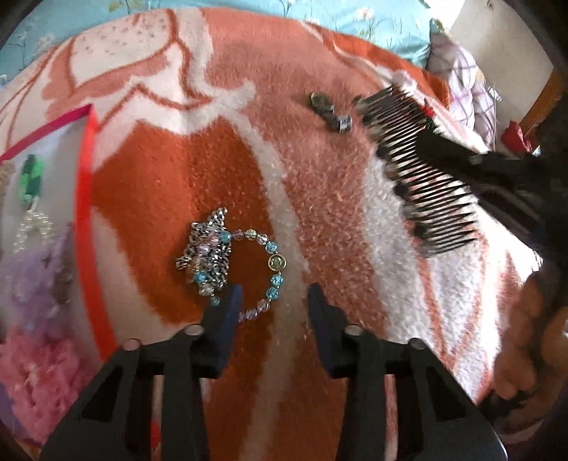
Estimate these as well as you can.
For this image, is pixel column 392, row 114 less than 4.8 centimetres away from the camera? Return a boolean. False
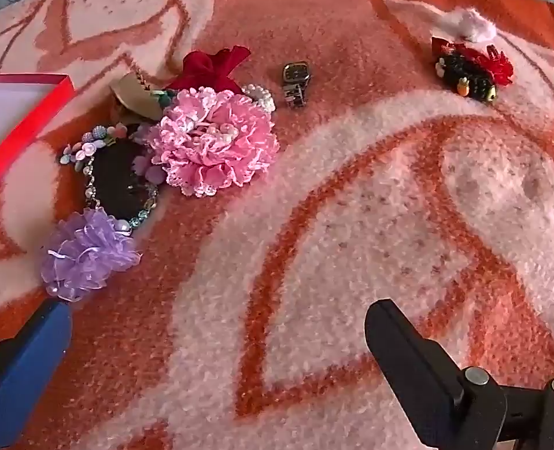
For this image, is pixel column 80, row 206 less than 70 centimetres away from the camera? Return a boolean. True
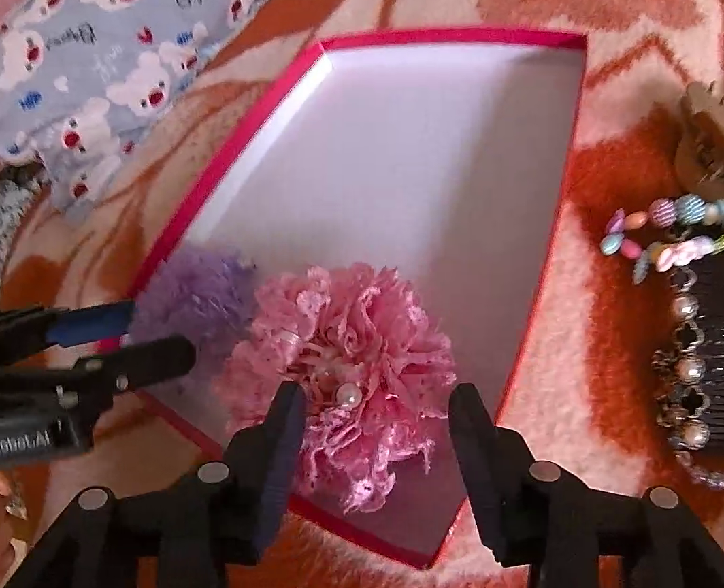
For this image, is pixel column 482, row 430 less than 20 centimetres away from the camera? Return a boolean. True
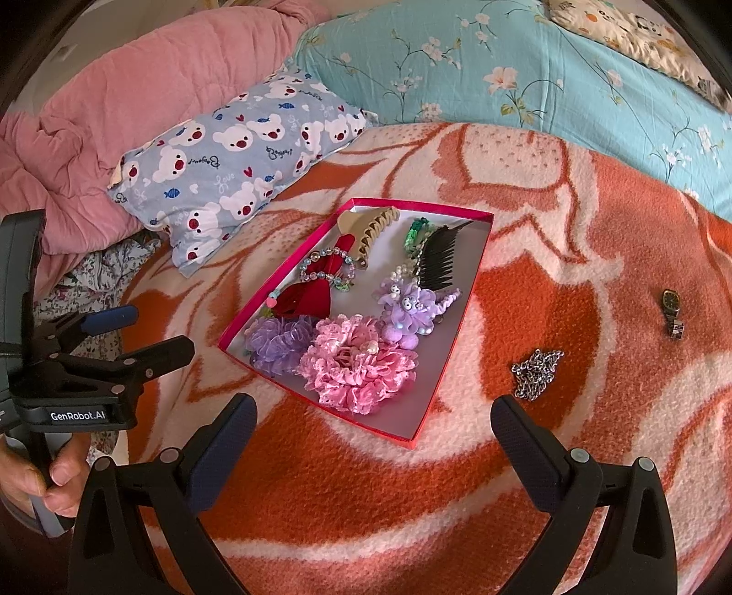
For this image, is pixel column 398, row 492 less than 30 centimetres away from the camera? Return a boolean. True
